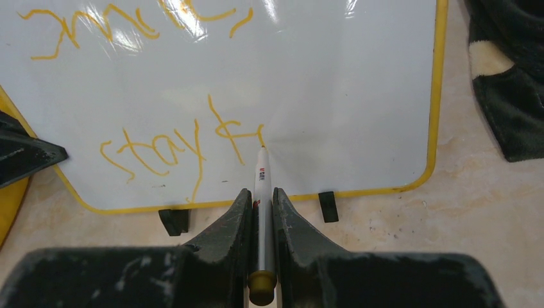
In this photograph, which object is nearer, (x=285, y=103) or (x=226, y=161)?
(x=285, y=103)

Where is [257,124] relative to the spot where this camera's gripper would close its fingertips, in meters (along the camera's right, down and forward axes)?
(-0.008, -0.045, 0.071)

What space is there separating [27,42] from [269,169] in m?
0.21

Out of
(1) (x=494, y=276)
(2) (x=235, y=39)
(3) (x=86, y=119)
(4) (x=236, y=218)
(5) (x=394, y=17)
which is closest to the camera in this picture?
(4) (x=236, y=218)

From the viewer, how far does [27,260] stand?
33 millimetres

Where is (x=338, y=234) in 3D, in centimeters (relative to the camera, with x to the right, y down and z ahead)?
(6.1, 7.3, 25.6)

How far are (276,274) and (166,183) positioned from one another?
205 mm

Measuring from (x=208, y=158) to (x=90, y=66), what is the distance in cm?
11.8

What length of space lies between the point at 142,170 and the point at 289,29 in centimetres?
18.6

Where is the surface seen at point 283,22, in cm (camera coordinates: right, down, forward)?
(0.7, -8.6, 17.9)

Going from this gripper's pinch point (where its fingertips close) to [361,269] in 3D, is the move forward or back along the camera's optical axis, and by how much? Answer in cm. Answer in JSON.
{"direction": "back", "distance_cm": 11.6}

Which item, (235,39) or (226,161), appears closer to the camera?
(235,39)

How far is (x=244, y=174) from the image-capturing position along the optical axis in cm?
24.7

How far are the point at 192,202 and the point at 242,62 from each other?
14.9cm

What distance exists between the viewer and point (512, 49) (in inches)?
10.05

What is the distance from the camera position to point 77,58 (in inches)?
8.46

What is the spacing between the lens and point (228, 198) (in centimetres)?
26.5

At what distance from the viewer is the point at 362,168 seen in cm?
22.3

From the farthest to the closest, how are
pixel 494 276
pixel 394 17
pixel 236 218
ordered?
pixel 494 276, pixel 394 17, pixel 236 218

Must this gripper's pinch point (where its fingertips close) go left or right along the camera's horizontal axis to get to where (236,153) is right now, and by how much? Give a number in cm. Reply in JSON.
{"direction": "left", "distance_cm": 2.7}

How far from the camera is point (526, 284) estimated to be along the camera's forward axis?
8.21 inches

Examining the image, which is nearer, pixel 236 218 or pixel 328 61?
pixel 236 218

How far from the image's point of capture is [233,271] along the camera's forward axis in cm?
6.0

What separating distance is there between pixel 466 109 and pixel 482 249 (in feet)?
0.43

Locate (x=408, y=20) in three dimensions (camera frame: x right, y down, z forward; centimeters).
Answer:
(8.3, -8.2, 16.7)

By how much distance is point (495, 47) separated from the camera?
0.27 m

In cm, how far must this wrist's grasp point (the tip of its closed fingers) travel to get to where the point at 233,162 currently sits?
9.9
